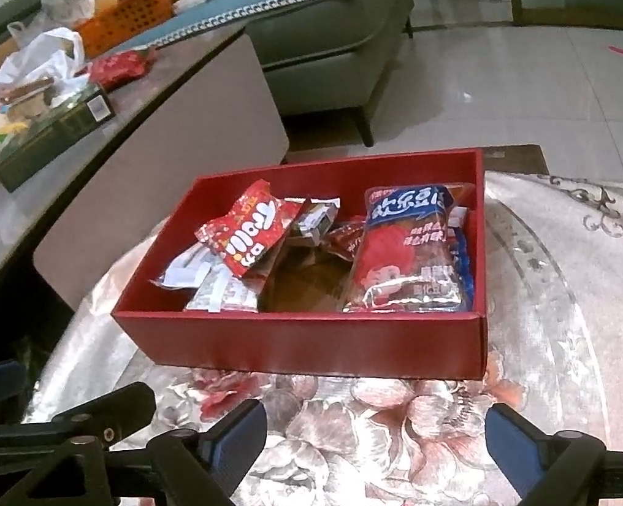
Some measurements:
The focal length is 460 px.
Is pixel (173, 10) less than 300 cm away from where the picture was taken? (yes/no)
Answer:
Yes
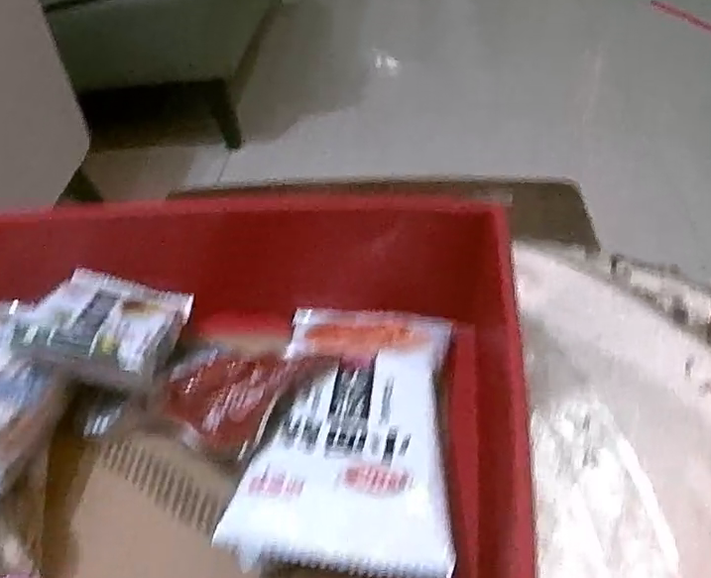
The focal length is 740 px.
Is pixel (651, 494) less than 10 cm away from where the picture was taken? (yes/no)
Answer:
No
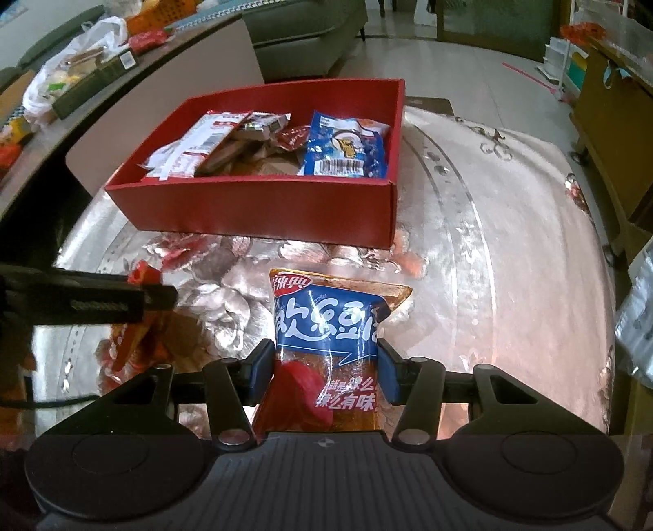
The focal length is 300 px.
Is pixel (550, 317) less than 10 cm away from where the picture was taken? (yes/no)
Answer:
No
